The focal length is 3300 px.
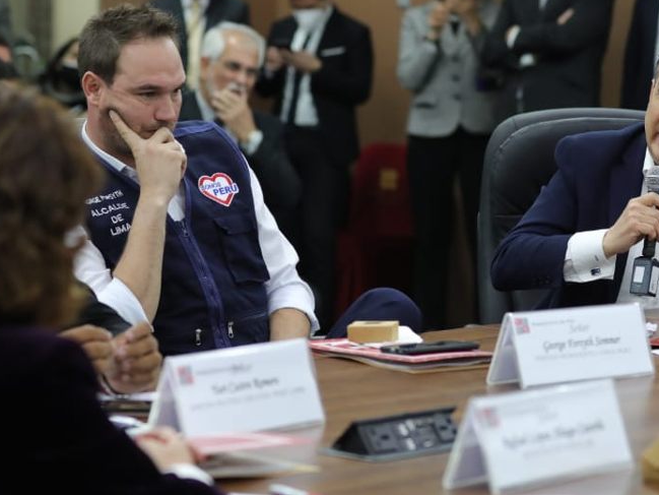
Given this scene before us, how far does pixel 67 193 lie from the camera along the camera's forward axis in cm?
355

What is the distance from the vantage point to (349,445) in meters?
4.56

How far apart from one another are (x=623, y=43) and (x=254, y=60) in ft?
12.1

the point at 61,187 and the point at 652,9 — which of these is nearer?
the point at 61,187

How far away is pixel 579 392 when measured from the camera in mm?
4319

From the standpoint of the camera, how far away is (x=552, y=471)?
4226 millimetres

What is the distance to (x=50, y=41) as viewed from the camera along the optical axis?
1763 centimetres

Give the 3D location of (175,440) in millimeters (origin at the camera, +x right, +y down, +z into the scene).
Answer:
(-195, 243, 4167)

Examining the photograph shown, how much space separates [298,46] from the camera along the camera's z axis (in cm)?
1517

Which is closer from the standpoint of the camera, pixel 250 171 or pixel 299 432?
pixel 299 432

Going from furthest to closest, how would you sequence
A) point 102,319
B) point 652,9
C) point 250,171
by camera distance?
point 652,9 > point 250,171 > point 102,319

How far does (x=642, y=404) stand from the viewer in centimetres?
529

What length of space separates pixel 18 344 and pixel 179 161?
3175 millimetres

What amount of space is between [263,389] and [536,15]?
31.5ft

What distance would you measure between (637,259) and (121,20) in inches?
48.1

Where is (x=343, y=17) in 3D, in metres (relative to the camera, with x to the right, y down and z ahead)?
(0.07, -1.06, 15.22)

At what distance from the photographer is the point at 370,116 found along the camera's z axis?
1685cm

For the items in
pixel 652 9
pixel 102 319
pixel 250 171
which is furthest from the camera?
pixel 652 9

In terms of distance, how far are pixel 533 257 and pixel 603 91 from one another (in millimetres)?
8311

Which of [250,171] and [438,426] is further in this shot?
[250,171]

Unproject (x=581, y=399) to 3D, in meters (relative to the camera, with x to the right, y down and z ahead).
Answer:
(0.33, 0.20, 4.33)

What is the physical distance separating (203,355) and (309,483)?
1.38ft

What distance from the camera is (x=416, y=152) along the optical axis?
15.1m
